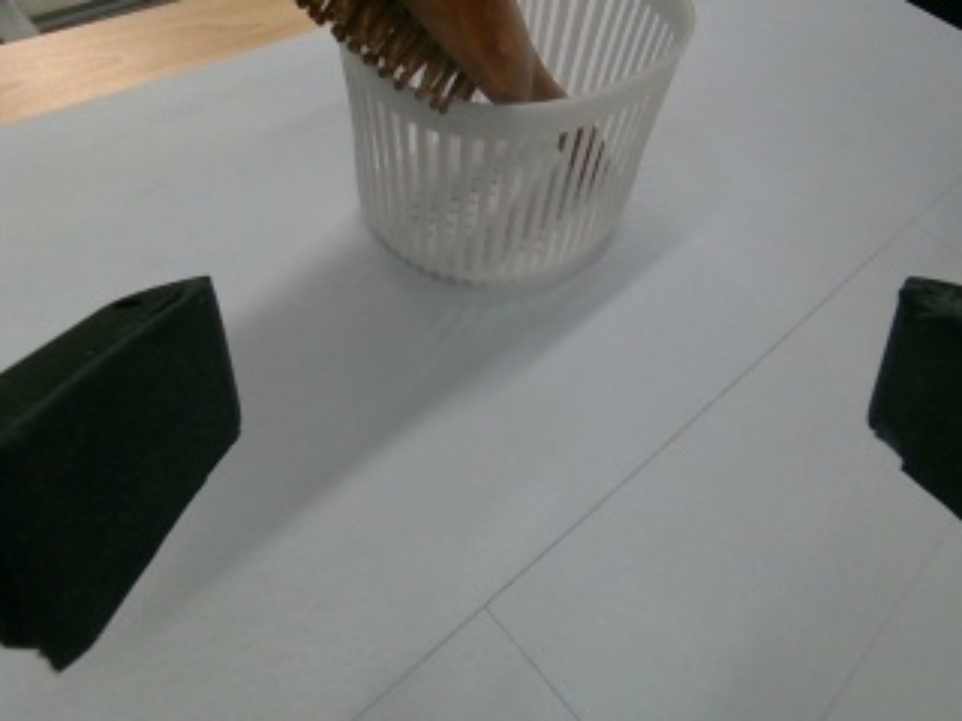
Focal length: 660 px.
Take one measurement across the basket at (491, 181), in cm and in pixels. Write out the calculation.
Real size ~ 11.4 cm
Opposite edges: (354, 161), (650, 126)
Size in pixels = sqrt((650 - 354)**2 + (161 - 126)**2) = 298 px
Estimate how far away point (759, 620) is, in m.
0.21
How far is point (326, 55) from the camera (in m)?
0.36
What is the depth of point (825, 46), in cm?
44.3
